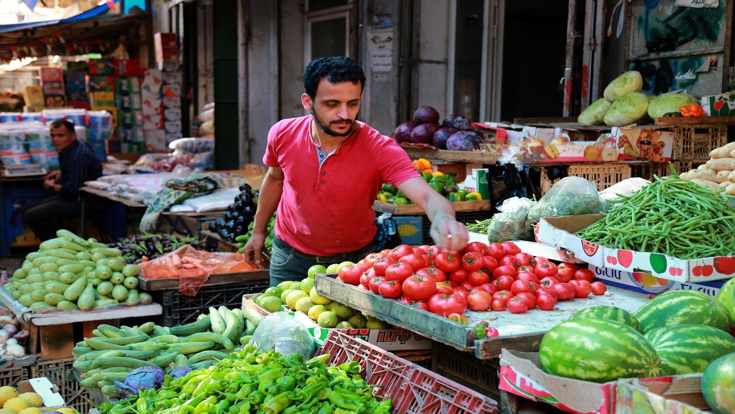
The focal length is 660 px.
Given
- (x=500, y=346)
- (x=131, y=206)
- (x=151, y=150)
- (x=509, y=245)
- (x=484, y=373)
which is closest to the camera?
(x=500, y=346)

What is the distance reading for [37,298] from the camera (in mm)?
4746

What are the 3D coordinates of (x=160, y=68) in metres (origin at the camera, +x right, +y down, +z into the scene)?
(-4.64, -3.09, 14.88)

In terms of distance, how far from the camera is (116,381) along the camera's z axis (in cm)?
316

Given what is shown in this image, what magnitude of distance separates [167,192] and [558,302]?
5.39 m

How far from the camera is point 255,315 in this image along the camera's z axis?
12.2 ft

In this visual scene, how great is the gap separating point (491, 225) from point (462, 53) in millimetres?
5009

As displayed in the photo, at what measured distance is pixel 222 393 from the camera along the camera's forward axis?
8.28 ft

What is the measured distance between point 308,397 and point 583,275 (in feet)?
4.68

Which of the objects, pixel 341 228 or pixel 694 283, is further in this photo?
pixel 341 228

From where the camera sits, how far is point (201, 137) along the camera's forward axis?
1418 centimetres

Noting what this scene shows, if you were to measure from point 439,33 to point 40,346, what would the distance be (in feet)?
19.0

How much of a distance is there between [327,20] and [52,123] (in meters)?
3.93

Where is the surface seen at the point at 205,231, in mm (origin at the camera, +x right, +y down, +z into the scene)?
(-1644, 251, 6758)

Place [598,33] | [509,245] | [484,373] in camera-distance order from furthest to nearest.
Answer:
[598,33], [509,245], [484,373]

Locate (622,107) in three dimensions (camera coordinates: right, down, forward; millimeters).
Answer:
(2202, -862, 5746)

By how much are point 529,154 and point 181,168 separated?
6635 millimetres

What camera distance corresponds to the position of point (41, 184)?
9.29 meters

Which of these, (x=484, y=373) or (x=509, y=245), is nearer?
(x=484, y=373)

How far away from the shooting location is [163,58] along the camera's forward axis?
48.2 ft

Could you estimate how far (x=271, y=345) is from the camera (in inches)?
120

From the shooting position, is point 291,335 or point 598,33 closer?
point 291,335

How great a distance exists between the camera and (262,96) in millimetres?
9906
